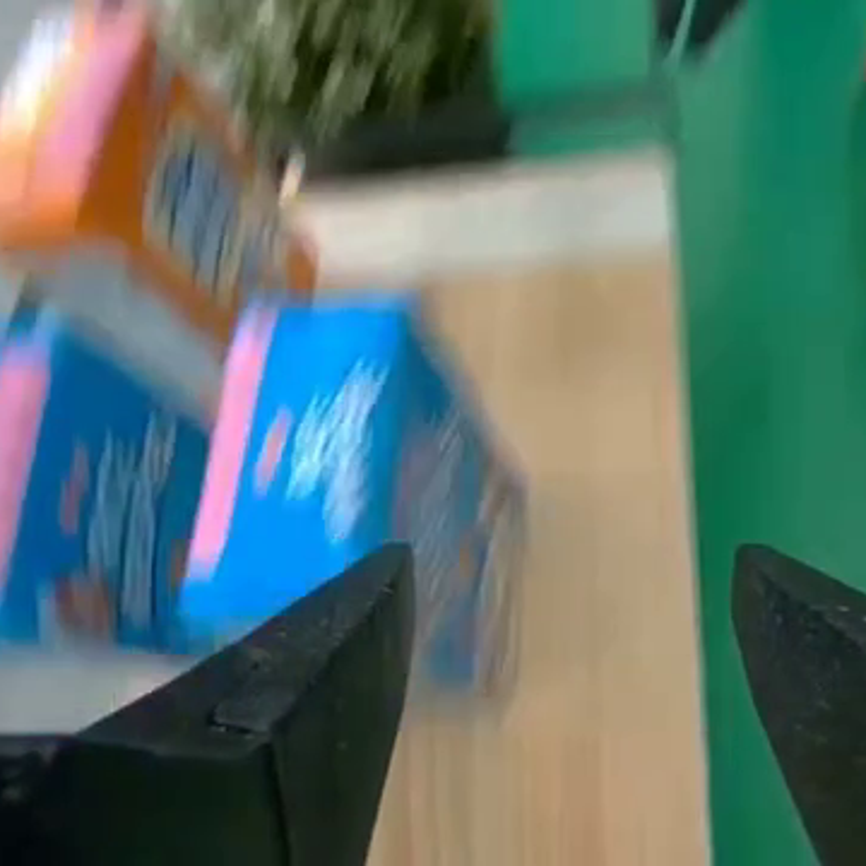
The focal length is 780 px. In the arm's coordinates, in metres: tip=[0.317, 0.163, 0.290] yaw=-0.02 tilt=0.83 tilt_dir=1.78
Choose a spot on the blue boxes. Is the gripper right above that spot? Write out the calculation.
Blue boxes: at (186, 482)
Going straight down, the gripper lands at: (655, 705)
Gap right in the image ~ -0.121 m
Gap up in the image ~ 0.056 m
Image right, in the arm's axes = (cos(yaw), sin(yaw)) = (cos(-0.02), sin(-0.02)) = (1.000, -0.020)
Image up, in the arm's axes = (-sin(yaw), cos(yaw)) = (0.020, 1.000)
Move = gap right * image right + gap up * image up = -0.121 * (1.000, -0.020) + 0.056 * (0.020, 1.000) = (-0.120, 0.058) m
New position = tip + move = (0.317, 0.163) + (-0.120, 0.058) = (0.197, 0.221) m
Length of the move = sqrt((-0.120)**2 + 0.058**2) = 0.133 m
Lined up (within 0.02 m)? 0.133 >= 0.02, so no
